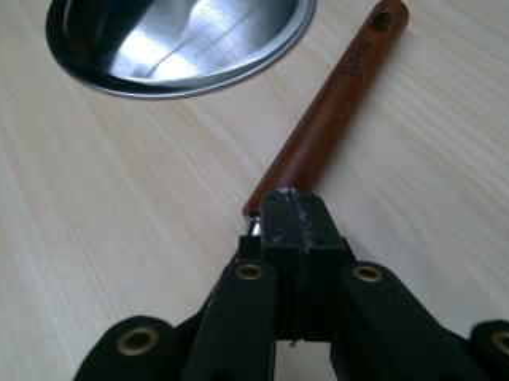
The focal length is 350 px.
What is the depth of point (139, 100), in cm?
16.2
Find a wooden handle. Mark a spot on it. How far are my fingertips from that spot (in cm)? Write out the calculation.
Where the fingertips would meet: pixel (281, 216), depth ≈ 11.2 cm
Wooden handle: pixel (331, 111), depth ≈ 12.6 cm
Ahead = object depth - fingertip depth = 12.6 - 11.2 = 1.4 cm
Right of the fingertips ≈ 2.0 cm
Down from the fingertips ≈ -3.7 cm
Distance = sqrt(ahead^2 + right^2 + down^2) = sqrt(1.4^2 + 2.0^2 + (-3.7)^2) = 4.4 cm
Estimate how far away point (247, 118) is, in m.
0.152
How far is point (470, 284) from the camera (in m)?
0.114
